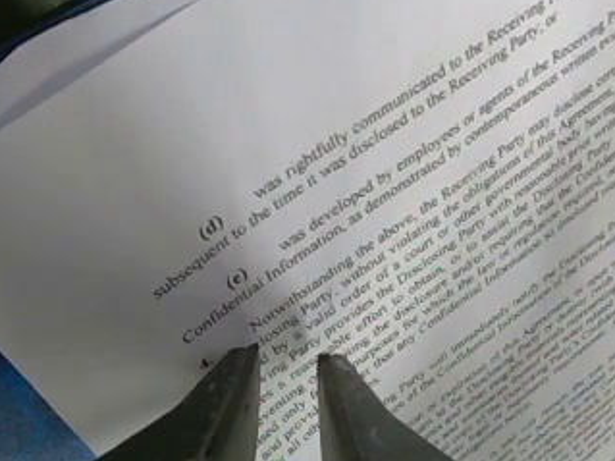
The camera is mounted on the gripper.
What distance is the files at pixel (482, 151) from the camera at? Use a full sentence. The camera is separated from the files at pixel (482, 151) by 15.3 centimetres.
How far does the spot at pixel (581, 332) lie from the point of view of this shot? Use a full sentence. In this image, the depth of the spot at pixel (581, 332) is roughly 20.0 centimetres.
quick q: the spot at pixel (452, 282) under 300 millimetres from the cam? Yep
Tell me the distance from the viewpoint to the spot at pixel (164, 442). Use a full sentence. The estimated depth of the spot at pixel (164, 442) from the camera is 9.3 centimetres.
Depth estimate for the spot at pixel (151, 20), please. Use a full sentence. From the viewpoint of this photo, the spot at pixel (151, 20) is 11.1 centimetres away.
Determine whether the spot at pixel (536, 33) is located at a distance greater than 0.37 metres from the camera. Nope
